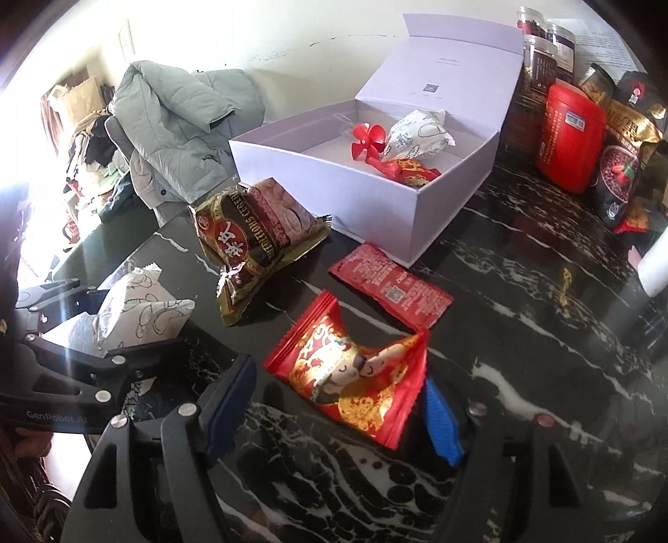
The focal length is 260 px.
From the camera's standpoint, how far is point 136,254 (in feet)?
0.745

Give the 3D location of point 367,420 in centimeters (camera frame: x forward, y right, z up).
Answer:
(10.1, 1.5, -5.7)

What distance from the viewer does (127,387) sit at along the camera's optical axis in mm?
85

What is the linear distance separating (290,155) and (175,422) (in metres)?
0.189

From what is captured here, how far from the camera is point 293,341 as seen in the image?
0.423 feet

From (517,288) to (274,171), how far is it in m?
0.222

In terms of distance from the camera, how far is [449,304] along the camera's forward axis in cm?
14.7

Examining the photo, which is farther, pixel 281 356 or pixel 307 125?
pixel 307 125

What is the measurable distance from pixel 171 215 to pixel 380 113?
0.645 meters

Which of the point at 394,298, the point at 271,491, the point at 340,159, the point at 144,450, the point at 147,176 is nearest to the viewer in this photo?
the point at 144,450

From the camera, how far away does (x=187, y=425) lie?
0.064 meters

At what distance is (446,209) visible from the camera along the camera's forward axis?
177mm

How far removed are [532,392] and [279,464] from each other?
145mm

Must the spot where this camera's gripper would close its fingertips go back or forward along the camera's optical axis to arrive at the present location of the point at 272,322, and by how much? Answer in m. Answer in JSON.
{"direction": "forward", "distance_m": 0.027}

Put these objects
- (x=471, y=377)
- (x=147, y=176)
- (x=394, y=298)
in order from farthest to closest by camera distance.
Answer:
(x=147, y=176), (x=394, y=298), (x=471, y=377)

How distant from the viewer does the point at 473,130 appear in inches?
9.35

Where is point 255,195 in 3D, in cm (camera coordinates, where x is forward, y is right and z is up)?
(14.1, -4.5, 5.6)

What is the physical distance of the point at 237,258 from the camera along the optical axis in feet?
0.479

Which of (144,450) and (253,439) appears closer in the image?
(144,450)

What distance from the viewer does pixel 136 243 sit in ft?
2.355

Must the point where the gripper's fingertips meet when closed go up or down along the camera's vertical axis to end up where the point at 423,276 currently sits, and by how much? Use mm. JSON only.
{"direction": "up", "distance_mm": 45}

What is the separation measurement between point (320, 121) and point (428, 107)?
0.492 feet

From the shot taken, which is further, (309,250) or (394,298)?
(309,250)

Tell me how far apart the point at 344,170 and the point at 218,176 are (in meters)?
0.655

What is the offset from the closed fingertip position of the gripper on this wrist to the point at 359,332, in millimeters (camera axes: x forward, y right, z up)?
(17, 15, 12)

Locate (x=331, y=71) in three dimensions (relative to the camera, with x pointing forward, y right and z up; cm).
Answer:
(51.9, -0.1, 60.1)

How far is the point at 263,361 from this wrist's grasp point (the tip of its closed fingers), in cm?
4.2
